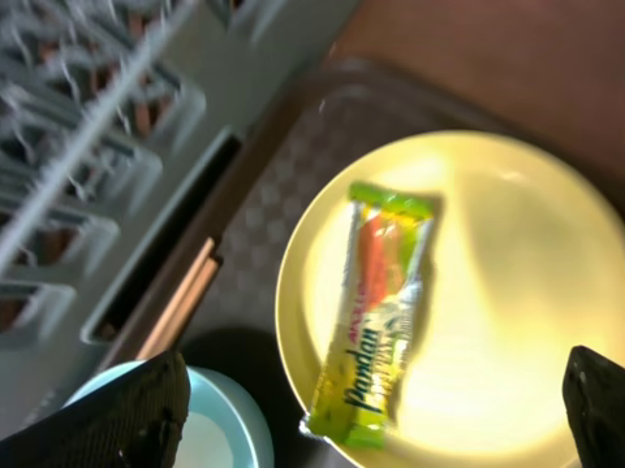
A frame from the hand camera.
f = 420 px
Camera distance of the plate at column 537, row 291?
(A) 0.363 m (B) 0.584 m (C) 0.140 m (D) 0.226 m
D
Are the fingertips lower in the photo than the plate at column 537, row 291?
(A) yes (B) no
A
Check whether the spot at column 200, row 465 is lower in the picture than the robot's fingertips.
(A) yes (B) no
A
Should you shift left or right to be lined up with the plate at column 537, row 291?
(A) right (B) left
A
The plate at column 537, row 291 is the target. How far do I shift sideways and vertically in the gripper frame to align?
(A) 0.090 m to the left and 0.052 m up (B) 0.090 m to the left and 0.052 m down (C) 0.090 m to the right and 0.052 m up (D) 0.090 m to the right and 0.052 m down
D
